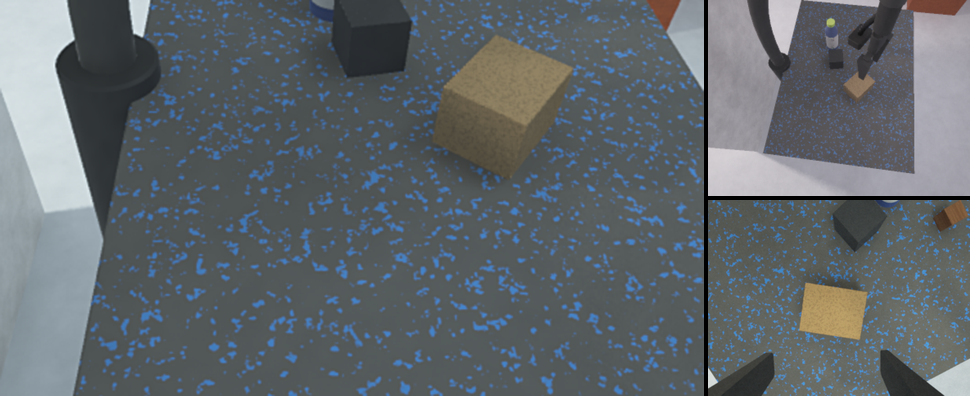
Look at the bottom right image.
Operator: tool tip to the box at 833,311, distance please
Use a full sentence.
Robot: From the fingertips, the distance to the box at 833,311 comes to 12.1 centimetres.
